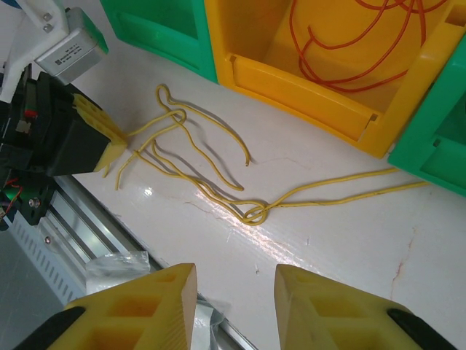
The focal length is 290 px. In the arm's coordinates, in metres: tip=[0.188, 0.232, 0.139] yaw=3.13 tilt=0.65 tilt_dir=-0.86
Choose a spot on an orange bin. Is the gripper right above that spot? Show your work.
Orange bin: pixel (306, 98)
Going straight down, the gripper lands at: (313, 222)
Error right in the picture ≈ 0.004 m
Error up in the picture ≈ 0.079 m
Picture right, in the arm's axes = (cos(yaw), sin(yaw)) = (cos(3.13), sin(3.13)) = (-1.000, 0.012)
Picture up, in the arm's axes = (-sin(yaw), cos(yaw)) = (-0.012, -1.000)
Move = error right × picture right + error up × picture up = 0.004 × (-1.000, 0.012) + 0.079 × (-0.012, -1.000) = (-0.005, -0.079) m
New position = tip + move = (0.188, 0.232) + (-0.005, -0.079) = (0.183, 0.153) m
Length of the move = √((-0.005)² + (-0.079)²) = 0.079 m
Lined up (within 0.02 m)? 0.079 ≥ 0.02, so no
